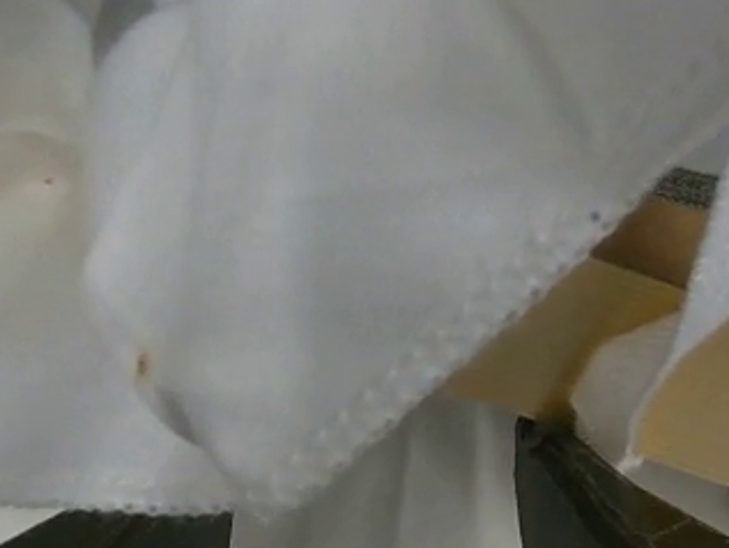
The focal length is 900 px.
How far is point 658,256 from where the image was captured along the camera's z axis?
0.283 ft

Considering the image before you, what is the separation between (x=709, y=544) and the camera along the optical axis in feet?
0.29

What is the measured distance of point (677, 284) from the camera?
87 mm

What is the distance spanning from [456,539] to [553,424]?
5.6cm

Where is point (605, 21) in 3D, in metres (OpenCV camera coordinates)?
(0.019, -0.020, 0.070)

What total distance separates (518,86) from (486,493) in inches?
4.71

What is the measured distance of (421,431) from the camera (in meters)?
0.18

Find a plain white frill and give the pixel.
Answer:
[341,233]

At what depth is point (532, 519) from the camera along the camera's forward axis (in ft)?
0.41

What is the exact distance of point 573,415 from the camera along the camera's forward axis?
120 millimetres

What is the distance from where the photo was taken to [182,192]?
83mm

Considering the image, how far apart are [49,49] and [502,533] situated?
0.12m

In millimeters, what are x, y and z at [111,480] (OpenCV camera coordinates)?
(-24, 20, 86)

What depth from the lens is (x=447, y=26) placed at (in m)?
0.07
